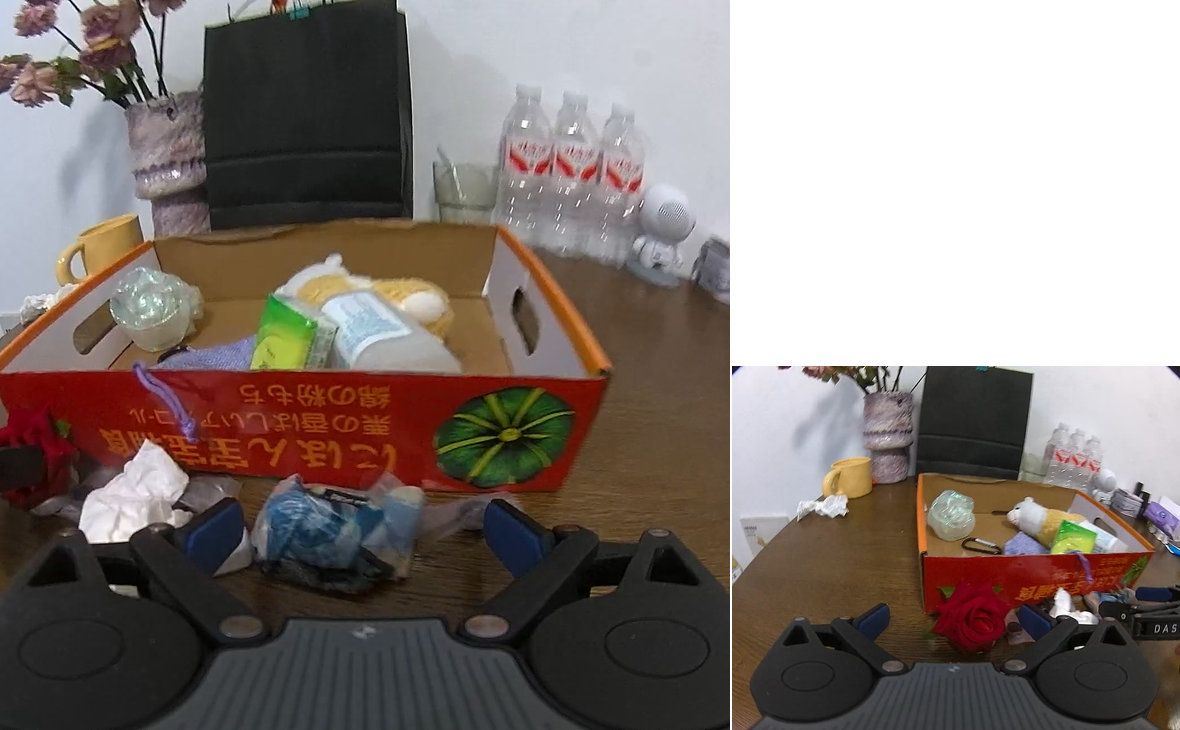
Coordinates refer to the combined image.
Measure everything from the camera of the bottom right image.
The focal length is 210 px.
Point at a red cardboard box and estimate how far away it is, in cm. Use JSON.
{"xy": [1040, 578], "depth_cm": 17.9}
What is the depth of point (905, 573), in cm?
23.6
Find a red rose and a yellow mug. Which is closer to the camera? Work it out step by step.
Red rose: at (974, 619), depth ≈ 14.2 cm
Yellow mug: at (851, 478), depth ≈ 38.4 cm
Comparison: 14.2 < 38.4
Closer: red rose
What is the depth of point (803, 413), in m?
0.44
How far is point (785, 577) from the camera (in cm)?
20.3
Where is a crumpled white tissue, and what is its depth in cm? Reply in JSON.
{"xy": [1068, 607], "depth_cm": 17.8}
